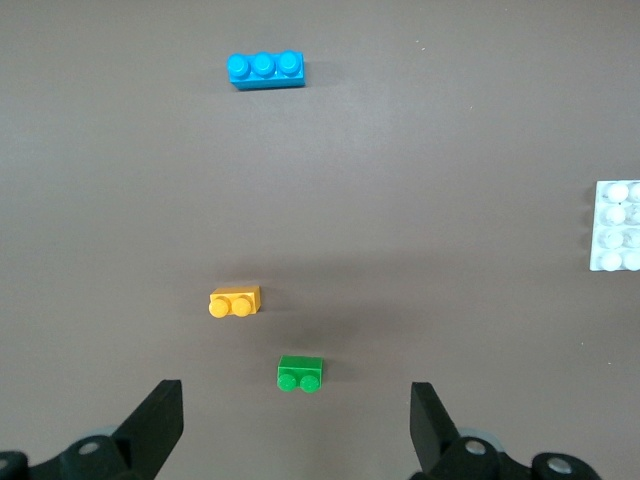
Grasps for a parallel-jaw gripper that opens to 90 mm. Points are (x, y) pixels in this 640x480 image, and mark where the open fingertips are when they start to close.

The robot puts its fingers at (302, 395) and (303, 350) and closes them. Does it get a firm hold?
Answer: Yes

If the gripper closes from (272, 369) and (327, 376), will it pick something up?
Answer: Yes

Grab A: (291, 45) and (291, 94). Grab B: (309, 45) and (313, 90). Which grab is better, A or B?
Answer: A

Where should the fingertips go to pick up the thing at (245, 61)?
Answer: [[266, 48], [270, 93]]

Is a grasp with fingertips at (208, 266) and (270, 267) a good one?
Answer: No

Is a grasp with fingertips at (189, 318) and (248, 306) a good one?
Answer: No

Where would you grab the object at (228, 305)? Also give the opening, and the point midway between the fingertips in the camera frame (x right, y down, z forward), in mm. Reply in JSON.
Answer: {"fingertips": [[235, 325], [236, 274]], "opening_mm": 76, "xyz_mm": [-124, 79, 552]}

